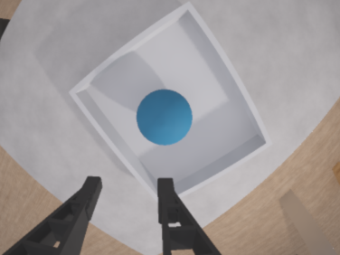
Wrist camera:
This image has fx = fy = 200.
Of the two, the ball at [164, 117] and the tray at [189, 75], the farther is the tray.
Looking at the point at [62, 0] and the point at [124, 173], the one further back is the point at [124, 173].
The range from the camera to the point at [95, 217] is 342 mm.
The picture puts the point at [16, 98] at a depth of 265 mm.
